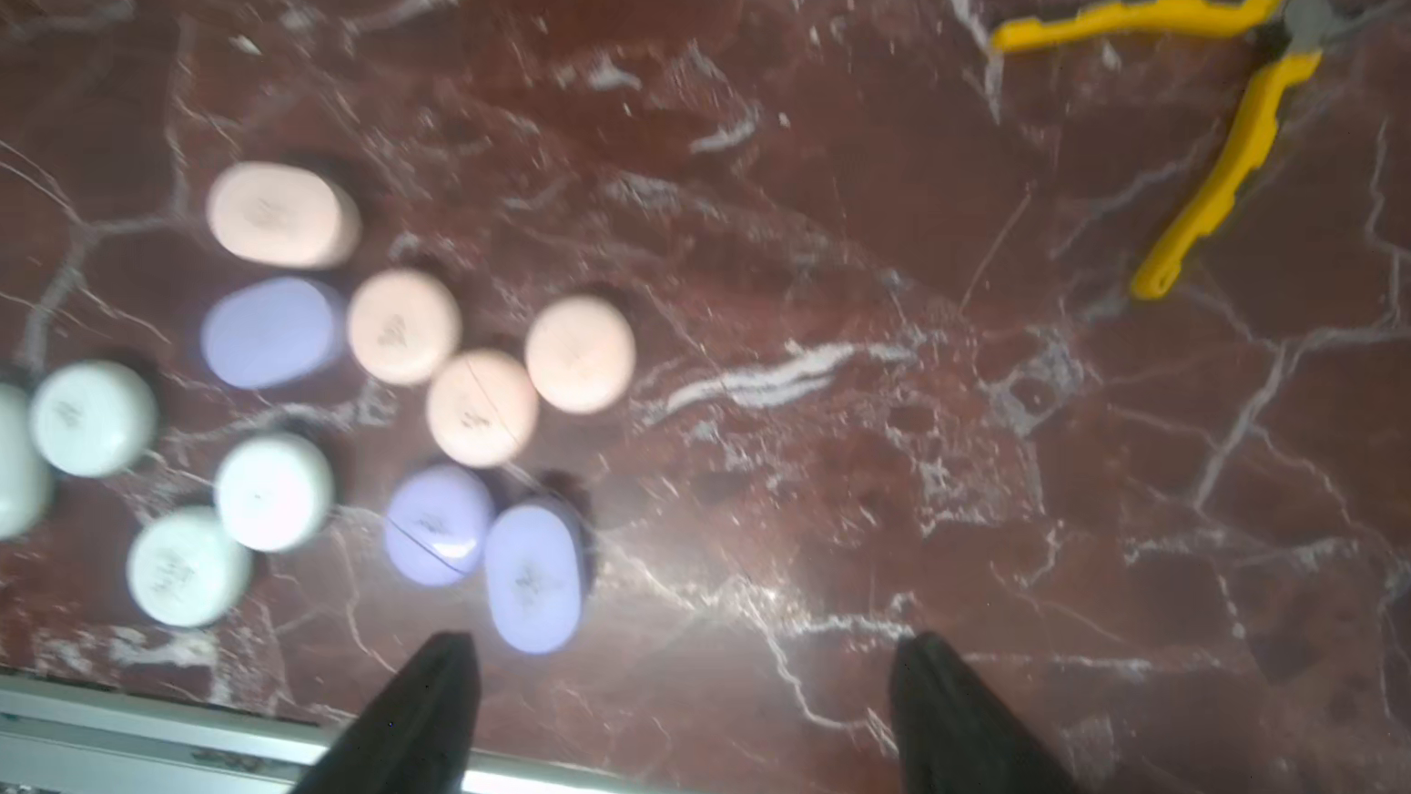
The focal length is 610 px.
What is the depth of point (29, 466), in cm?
28.4
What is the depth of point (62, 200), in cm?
30.3
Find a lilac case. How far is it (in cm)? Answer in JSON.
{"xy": [272, 330], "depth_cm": 27.2}
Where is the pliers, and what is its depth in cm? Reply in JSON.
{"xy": [1292, 12], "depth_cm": 27.1}
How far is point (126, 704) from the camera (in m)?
0.295
